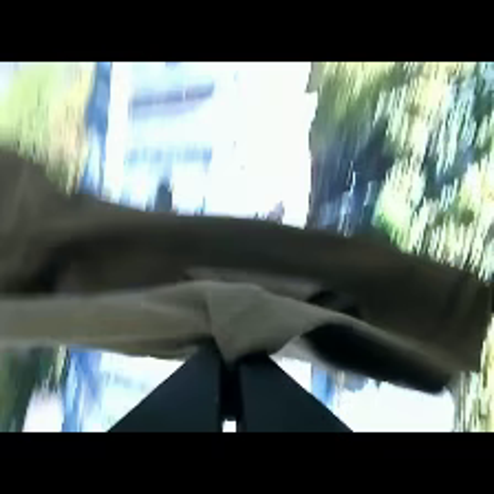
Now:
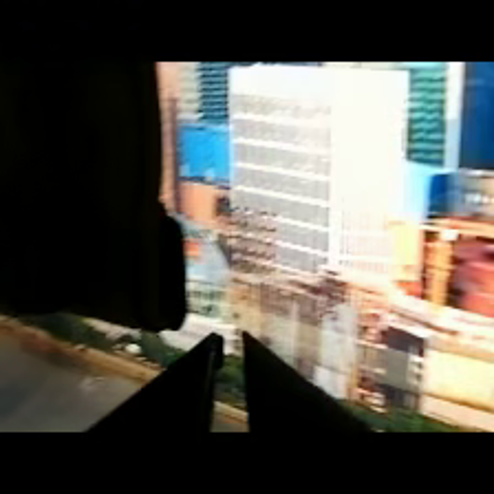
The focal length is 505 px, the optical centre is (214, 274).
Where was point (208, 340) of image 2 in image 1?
on the gripper
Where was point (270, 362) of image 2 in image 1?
on the gripper
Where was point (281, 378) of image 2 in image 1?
on the gripper
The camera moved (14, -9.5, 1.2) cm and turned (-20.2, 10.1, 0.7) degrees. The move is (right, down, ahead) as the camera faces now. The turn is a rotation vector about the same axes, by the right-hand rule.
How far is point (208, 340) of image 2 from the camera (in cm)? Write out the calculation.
In image 1: it moves with the camera, so can't triangulate
Depth by eye: about 15.4 cm
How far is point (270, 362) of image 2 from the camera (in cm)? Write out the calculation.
In image 1: it moves with the camera, so can't triangulate
Depth by eye: about 13.8 cm
